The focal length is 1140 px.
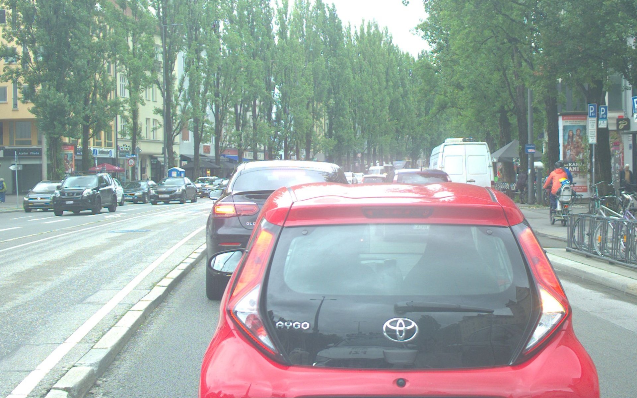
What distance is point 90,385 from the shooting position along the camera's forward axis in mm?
7587

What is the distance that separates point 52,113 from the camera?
75.3 metres

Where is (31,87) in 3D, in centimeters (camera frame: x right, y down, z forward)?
(-1914, -718, 7640)

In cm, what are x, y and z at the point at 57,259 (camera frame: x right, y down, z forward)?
(-412, 102, 1809)

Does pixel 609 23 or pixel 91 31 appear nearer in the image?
pixel 609 23

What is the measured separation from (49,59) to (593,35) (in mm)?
50495

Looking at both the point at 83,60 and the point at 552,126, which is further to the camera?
the point at 83,60

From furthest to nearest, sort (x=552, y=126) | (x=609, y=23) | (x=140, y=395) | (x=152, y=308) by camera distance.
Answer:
(x=552, y=126) > (x=609, y=23) > (x=152, y=308) > (x=140, y=395)

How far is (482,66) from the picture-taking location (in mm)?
52085

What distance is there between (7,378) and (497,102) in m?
47.0

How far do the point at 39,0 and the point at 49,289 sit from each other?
64.0m

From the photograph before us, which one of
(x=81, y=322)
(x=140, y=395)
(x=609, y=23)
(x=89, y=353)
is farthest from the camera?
(x=609, y=23)

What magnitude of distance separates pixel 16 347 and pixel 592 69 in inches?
1057

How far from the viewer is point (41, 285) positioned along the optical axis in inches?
549

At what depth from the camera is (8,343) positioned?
9.47 meters

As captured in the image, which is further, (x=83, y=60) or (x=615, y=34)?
(x=83, y=60)

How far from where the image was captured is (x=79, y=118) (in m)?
75.7

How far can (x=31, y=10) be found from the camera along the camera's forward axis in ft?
246

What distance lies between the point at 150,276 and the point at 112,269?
54.9 inches

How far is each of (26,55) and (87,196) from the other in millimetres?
33132

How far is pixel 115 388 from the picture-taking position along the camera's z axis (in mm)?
8034

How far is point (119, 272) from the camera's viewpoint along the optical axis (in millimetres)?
15668

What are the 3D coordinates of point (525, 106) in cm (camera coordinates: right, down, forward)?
(1136, -478, 6192)
